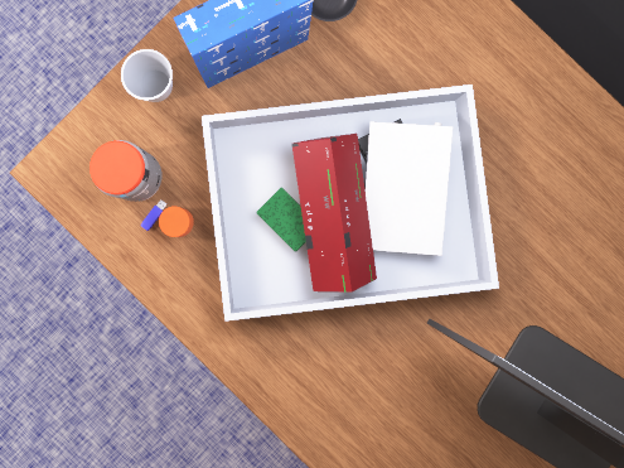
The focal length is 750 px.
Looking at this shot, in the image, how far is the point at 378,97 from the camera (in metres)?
1.090

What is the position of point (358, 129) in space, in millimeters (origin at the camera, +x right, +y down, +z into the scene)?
(73, -164, 1161)

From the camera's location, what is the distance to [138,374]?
1.962 metres

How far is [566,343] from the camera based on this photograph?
1.166m

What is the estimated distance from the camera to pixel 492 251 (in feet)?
3.595

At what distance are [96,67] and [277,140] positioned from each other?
1005mm

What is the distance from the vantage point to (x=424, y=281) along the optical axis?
116.4 cm

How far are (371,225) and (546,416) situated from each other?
38.2 centimetres

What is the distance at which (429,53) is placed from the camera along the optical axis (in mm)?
1169

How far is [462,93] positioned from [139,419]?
50.74 inches

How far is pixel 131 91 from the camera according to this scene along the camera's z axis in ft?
3.549

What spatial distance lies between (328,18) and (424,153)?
0.262 meters

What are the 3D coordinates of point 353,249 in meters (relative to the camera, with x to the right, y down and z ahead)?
(0.059, 0.021, 1.069)

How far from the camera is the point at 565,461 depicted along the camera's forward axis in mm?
1165

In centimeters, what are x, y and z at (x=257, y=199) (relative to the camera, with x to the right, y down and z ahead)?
(-8.4, -5.3, 115.4)

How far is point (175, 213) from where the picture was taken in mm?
1098
